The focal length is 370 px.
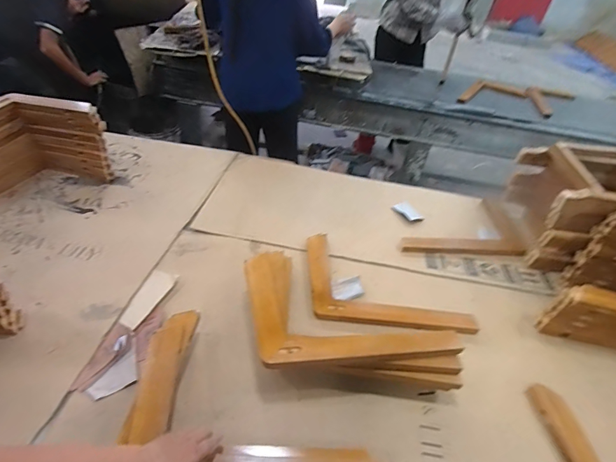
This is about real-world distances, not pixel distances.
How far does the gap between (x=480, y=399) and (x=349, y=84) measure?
167.2 cm

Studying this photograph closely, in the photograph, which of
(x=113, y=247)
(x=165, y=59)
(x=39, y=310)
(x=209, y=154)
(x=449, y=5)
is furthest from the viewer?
(x=449, y=5)

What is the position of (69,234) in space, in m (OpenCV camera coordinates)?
(-0.744, 0.011, 1.141)

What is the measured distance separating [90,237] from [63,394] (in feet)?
1.631

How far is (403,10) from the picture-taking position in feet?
7.403

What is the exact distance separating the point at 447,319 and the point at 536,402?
0.264 metres

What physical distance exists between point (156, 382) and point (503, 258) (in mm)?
1095

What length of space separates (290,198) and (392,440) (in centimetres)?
85.5

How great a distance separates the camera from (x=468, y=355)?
37.06 inches

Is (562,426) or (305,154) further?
(305,154)

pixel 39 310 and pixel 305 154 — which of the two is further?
pixel 305 154

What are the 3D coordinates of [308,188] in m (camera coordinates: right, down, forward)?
(0.004, -0.169, 1.438)

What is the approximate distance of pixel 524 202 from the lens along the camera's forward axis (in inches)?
55.00

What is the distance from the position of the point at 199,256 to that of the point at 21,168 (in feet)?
2.617

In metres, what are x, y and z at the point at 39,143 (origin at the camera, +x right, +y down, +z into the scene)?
(-0.972, -0.316, 1.321)

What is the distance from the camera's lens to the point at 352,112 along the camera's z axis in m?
2.083

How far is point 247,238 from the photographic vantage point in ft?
3.841

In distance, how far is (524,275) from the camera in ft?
3.888

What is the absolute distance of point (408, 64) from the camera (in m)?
2.505

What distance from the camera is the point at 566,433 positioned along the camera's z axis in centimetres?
79.8

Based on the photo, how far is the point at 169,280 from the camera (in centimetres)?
100.7

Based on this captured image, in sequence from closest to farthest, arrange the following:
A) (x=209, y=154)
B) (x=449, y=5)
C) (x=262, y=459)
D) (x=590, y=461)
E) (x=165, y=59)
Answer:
1. (x=262, y=459)
2. (x=590, y=461)
3. (x=209, y=154)
4. (x=165, y=59)
5. (x=449, y=5)

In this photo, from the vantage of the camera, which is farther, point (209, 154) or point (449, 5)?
point (449, 5)
